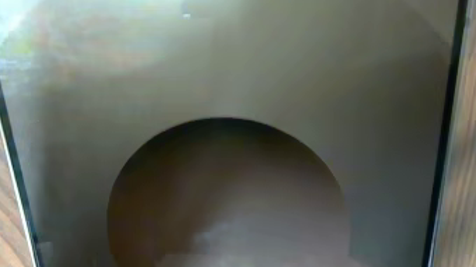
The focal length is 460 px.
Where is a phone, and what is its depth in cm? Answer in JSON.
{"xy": [221, 73], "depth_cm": 6.5}
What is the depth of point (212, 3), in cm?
6.1
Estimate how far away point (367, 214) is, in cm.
7.4
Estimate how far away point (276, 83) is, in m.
0.066
